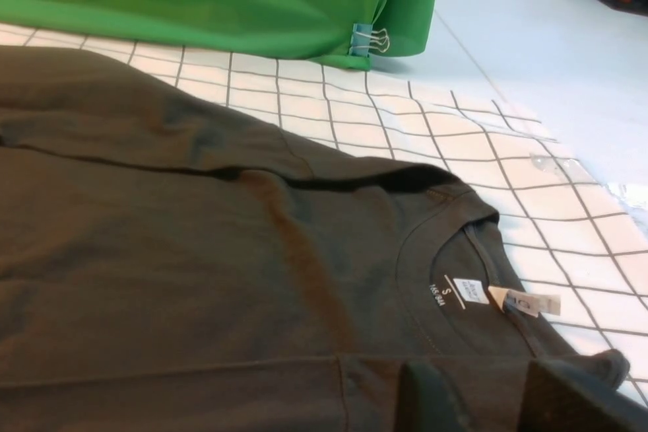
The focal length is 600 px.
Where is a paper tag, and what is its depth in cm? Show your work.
Location: (531, 302)
Edge pixels: (493, 298), (560, 308)
Size in the image = sqrt((560 - 493)^2 + (308 - 298)^2) = 68 px
Real size: about 4.1 cm
Depth = focal length * real size / size in the image = 600 * 4.1 / 68 = 36.2 cm
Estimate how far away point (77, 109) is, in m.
0.46
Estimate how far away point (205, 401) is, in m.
0.27
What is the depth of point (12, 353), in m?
0.28
